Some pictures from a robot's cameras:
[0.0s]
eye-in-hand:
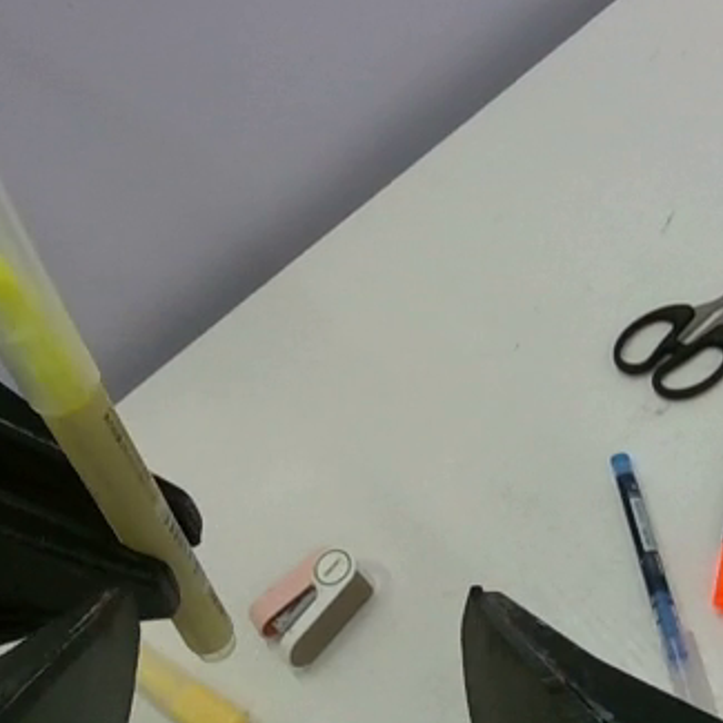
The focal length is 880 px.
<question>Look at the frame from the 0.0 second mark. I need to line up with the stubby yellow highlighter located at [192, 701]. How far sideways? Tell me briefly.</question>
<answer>Should be 5.6 centimeters to the left.</answer>
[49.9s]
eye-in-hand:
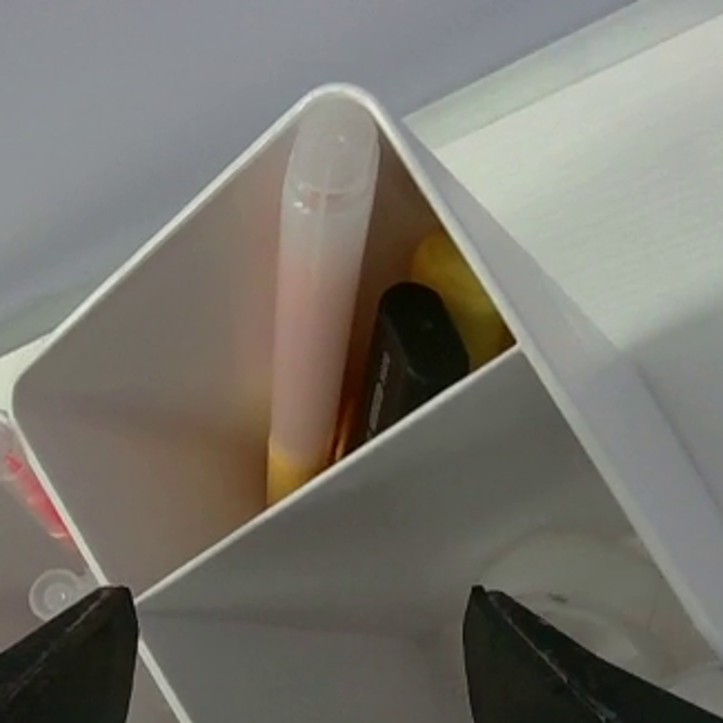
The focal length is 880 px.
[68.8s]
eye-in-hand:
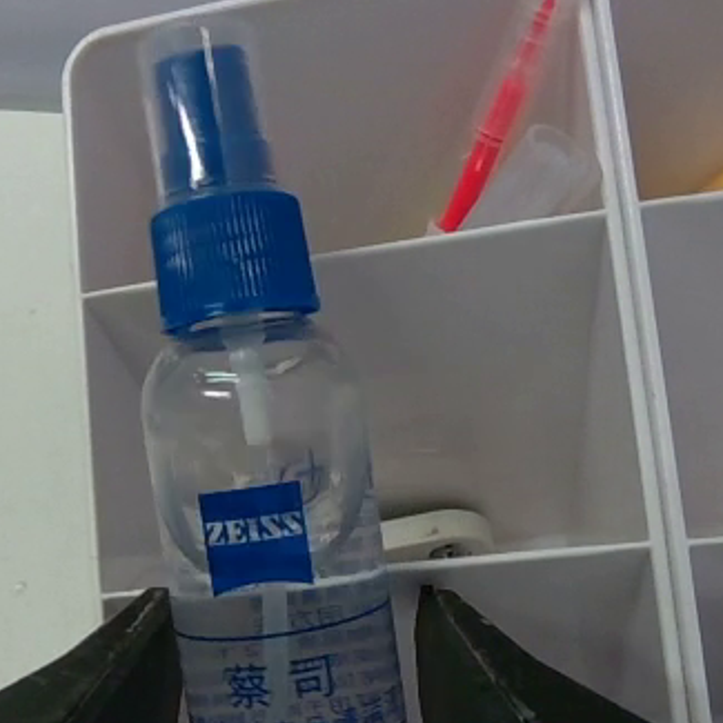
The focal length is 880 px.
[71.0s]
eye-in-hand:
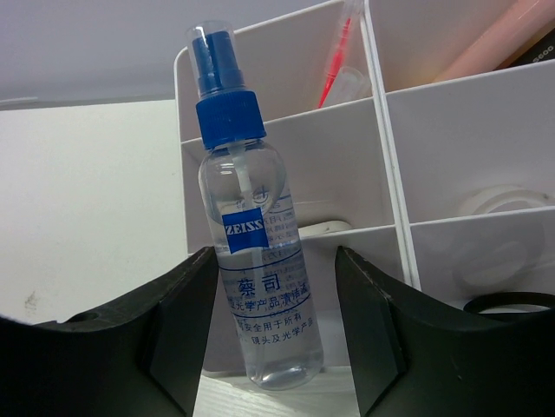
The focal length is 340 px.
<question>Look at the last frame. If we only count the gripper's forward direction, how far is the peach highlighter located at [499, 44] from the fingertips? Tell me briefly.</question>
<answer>6.9 centimeters in the pointing direction.</answer>
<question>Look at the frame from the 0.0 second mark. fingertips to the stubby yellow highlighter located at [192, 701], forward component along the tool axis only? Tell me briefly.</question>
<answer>13.8 centimeters ahead.</answer>
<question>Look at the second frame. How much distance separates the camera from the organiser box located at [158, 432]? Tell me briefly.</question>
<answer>Looks like 19.9 centimeters.</answer>
